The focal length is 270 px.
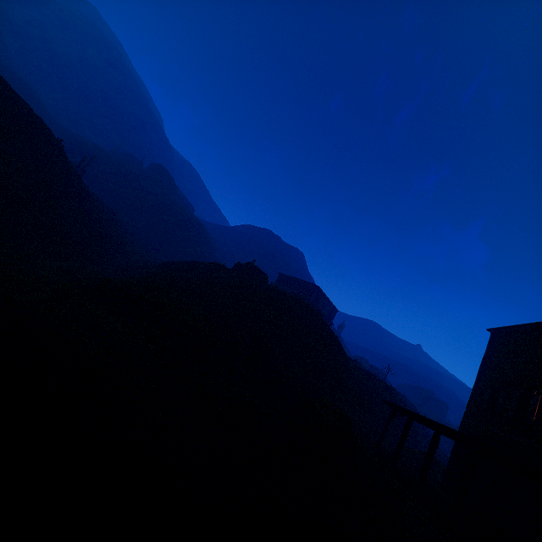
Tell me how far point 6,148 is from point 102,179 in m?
34.5

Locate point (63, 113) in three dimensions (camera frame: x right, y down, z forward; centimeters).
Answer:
(-4995, -3810, 6538)

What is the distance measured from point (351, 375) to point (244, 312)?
36.5ft

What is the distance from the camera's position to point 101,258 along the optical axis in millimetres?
27438

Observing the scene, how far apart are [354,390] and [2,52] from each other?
3708 inches

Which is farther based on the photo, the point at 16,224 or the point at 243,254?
the point at 243,254

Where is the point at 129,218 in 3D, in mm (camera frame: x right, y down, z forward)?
(-24991, -9381, 48031)

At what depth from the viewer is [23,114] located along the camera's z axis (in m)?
21.2

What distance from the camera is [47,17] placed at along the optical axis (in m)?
74.5

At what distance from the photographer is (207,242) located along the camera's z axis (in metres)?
62.4

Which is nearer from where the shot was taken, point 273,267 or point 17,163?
point 17,163

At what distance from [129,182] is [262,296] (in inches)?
1737

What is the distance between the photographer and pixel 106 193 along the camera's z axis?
48.9 metres

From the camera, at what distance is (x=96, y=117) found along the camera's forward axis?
72375 mm

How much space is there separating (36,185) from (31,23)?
84091 mm

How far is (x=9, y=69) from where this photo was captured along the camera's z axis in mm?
50625

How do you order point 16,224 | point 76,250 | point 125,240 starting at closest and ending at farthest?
point 16,224
point 76,250
point 125,240

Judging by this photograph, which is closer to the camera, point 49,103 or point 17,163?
point 17,163

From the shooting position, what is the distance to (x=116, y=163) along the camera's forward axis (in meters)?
54.3

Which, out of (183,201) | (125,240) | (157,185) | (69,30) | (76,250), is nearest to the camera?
(76,250)

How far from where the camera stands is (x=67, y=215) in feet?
76.5

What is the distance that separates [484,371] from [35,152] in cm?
3565

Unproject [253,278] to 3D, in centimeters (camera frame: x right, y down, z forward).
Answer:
(-198, 82, 3094)
